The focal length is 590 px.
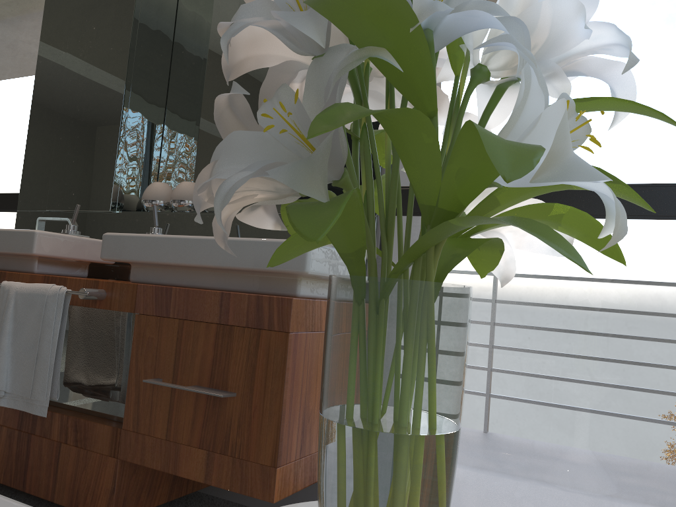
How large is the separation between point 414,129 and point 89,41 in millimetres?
2517

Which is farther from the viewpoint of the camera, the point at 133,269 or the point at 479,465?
the point at 479,465

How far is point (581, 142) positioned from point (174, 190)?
1.97 m

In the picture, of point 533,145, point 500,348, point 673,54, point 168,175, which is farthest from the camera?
point 500,348

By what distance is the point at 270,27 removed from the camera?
528 millimetres

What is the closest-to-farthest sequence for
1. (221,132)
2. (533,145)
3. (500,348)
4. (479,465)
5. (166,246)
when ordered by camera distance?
(533,145)
(221,132)
(166,246)
(479,465)
(500,348)

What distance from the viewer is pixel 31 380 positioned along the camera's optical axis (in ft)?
5.45

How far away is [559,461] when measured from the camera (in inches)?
257

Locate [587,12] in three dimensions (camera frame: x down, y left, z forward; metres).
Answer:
(-0.22, -0.24, 0.55)

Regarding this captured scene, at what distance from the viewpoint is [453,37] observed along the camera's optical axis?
512mm

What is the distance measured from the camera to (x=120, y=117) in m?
2.40

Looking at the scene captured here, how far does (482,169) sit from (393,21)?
0.43 ft

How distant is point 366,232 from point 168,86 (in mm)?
2319

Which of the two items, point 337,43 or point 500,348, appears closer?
point 337,43

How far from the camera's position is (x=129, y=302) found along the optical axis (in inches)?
65.0

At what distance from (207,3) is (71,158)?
0.90 meters

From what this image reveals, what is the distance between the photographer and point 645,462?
243 inches

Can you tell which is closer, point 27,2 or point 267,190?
point 267,190

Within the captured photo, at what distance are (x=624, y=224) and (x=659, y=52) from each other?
400 centimetres

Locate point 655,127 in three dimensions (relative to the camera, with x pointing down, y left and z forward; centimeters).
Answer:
(-79, -207, 382)

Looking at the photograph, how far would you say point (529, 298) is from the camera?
384 cm

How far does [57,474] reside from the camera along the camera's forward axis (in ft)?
5.59

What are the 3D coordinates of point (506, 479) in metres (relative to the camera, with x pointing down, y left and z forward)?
(2.43, -1.77, 6.14)
